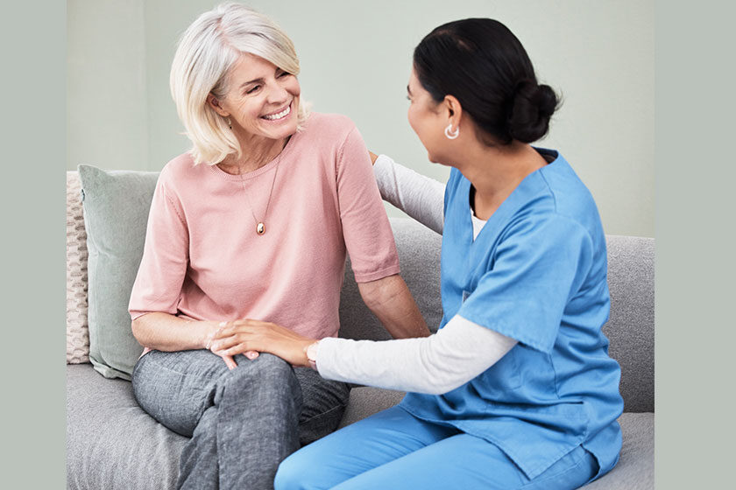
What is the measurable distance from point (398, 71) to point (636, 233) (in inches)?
39.0

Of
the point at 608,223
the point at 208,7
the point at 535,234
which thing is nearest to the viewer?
the point at 535,234

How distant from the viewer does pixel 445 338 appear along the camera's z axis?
1135 millimetres

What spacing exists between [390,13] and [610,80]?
0.83m

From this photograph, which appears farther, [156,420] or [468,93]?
[156,420]

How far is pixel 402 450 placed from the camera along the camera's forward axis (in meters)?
1.29

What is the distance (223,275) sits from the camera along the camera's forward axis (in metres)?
1.61

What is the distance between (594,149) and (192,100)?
123 cm

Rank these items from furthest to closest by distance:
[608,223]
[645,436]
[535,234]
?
[608,223], [645,436], [535,234]

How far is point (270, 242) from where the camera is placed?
160cm

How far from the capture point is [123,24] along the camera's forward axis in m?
3.29

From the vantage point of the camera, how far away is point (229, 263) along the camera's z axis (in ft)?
5.26

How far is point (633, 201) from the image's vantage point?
2199 mm

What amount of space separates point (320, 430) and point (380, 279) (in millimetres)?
342

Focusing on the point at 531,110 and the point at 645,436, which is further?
the point at 645,436

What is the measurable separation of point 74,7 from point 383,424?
8.58ft

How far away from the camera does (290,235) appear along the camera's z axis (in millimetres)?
1592

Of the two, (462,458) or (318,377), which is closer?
(462,458)

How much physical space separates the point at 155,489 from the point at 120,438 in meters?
0.15

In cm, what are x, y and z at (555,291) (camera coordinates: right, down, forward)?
(28, 7, 110)

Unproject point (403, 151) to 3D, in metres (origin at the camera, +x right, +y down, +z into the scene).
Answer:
(0.13, -0.33, 2.66)

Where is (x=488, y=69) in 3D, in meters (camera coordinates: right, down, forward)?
(0.18, -0.27, 1.14)

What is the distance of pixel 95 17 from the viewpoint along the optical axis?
3221 mm
